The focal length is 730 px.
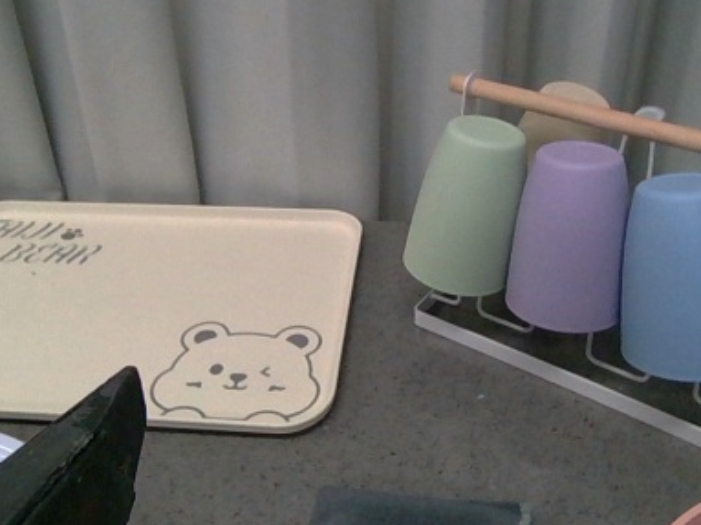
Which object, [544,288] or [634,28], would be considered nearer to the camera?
[544,288]

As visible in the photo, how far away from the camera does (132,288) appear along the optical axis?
0.614m

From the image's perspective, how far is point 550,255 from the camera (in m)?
0.443

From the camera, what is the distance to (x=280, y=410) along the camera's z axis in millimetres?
487

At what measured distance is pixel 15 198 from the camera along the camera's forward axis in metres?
0.734

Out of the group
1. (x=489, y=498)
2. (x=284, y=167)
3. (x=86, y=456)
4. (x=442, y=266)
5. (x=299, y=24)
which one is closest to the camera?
(x=86, y=456)

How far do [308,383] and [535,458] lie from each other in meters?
0.158

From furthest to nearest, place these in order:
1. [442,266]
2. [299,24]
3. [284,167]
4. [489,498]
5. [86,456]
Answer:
[284,167], [299,24], [442,266], [489,498], [86,456]

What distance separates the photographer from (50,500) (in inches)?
3.01

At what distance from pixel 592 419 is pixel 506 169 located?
17.2cm

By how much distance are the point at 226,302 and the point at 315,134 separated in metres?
0.175

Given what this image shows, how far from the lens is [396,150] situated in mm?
690

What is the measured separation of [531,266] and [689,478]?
0.509ft

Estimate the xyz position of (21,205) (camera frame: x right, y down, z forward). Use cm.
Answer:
(-32.5, -5.7, 72.4)

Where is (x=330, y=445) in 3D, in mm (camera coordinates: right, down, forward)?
(-12, 114, 465)

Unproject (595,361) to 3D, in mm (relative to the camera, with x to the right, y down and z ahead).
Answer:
(168, 67, 498)

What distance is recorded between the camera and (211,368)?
1.724ft

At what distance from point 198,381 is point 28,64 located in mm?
354

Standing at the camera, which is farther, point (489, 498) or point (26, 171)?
point (26, 171)

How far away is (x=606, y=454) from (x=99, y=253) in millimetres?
454

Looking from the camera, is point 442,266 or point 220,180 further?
point 220,180

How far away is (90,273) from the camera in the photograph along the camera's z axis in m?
0.635

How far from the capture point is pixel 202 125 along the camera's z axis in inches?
26.87
